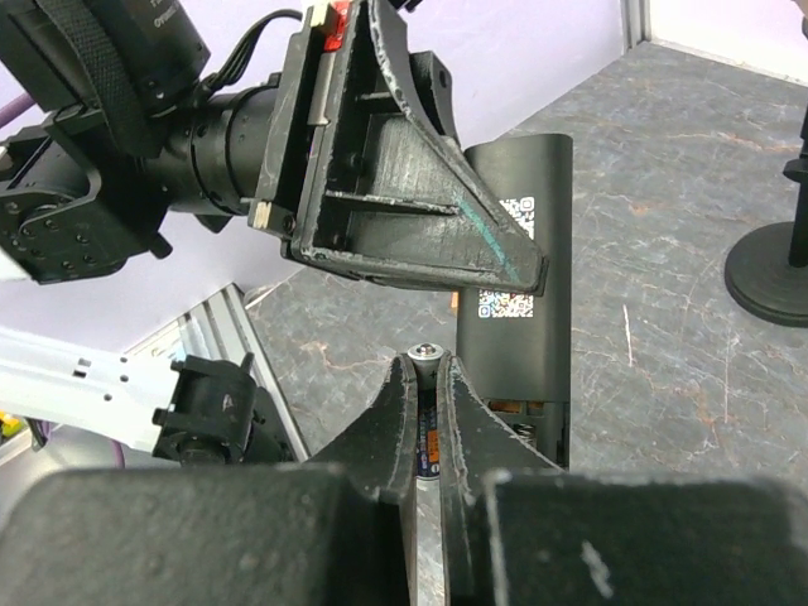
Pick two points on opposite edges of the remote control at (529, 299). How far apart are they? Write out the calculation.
True size: about 3.8 cm
Edge pixels: (457, 299), (571, 300)
Size in the image = sqrt((571 - 457)^2 + (300 - 299)^2) = 114 px
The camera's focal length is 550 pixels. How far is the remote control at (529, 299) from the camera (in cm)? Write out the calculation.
Distance = focal length * true size / size in the image = 550 * 3.8 / 114 = 18.3 cm
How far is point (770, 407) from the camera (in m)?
0.427
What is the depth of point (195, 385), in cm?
44.1
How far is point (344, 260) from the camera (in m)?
0.188
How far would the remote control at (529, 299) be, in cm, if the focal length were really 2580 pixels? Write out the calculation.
Distance = focal length * true size / size in the image = 2580 * 3.8 / 114 = 86.0 cm
